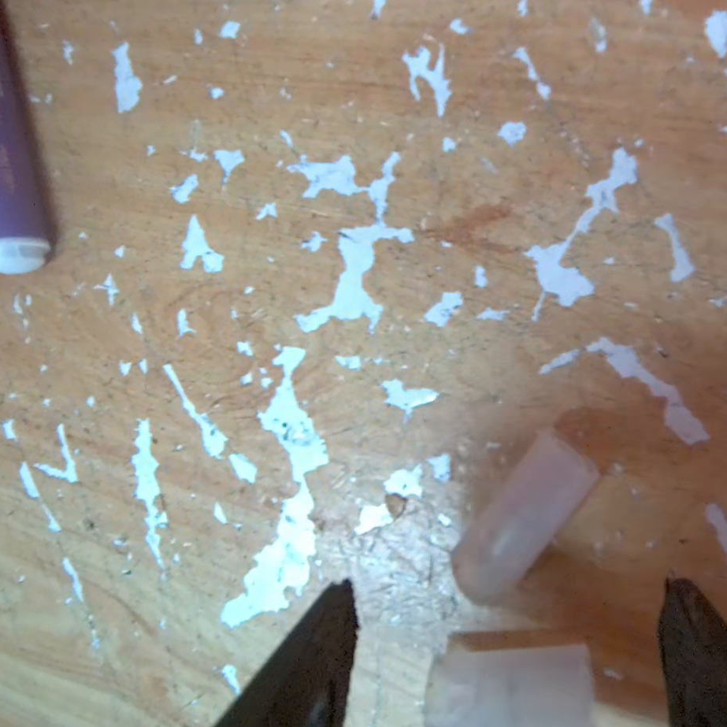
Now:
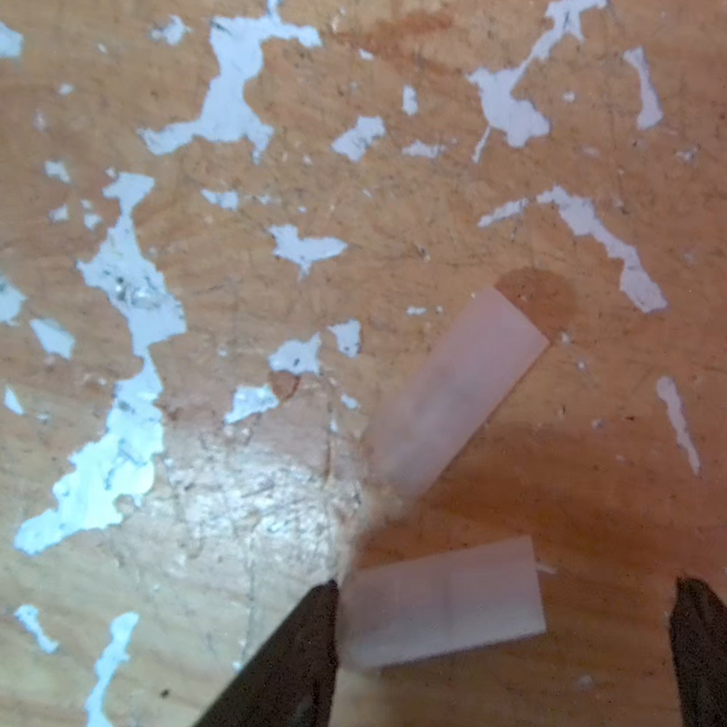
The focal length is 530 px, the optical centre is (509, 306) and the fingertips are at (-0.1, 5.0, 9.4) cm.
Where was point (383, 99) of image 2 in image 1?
[460, 277]
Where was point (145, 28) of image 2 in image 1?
[297, 242]
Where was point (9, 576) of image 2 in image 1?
[218, 642]
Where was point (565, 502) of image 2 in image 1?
[626, 615]
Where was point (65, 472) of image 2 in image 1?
[251, 567]
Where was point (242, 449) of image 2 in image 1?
[368, 554]
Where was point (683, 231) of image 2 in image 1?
[721, 370]
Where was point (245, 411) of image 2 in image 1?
[369, 525]
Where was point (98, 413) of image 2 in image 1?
[272, 523]
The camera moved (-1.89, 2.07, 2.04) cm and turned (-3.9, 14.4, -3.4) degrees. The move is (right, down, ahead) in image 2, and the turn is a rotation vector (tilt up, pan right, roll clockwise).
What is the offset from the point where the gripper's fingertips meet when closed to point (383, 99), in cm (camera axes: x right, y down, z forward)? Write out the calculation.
In image 1: (460, 277)
Lens distortion: small
With the camera's turn undone = (460, 277) rotated by (3.9, -14.4, 3.4) degrees = (322, 231)
Disparity in y = 231 - 99 = 132 px
Pixels from centre = 231 - 306 = -75 px
Depth = (focal length × move down - pixels from centre × move ahead) / disparity = (530 × 2.07 - (-75) × 2.04) / 132 = (1097.1 - (-153)) / 132 = 1250.1 / 132 = 9.5 cm
Right of the camera ≈ -2.3 cm
Down from the camera ≈ -3.5 cm
Offset = (right, down, depth) - fingertips = (-2.3, -3.5, 9.5) - (-0.1, 5.0, 9.4) = (-2.2, -8.5, 0.1) cm
Is that point where the fingertips would close? no
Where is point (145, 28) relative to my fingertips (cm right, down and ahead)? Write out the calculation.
In image 1: (297, 242)
Lens distortion: small
With the camera's turn undone = (297, 242) rotated by (3.9, -14.4, 3.4) degrees = (123, 173)
Disparity in y = 173 - 28 = 145 px
Pixels from centre = 173 - 306 = -133 px
Depth = (focal length × move down - pixels from centre × move ahead) / disparity = (530 × 2.07 - (-133) × 2.04) / 145 = (1097.1 - (-271.32)) / 145 = 1368.42 / 145 = 9.4 cm
Right of the camera ≈ -6.5 cm
Down from the camera ≈ -4.6 cm
Offset = (right, down, depth) - fingertips = (-6.5, -4.6, 9.4) - (-0.1, 5.0, 9.4) = (-6.4, -9.6, 0.0) cm
Is that point where the fingertips would close? no
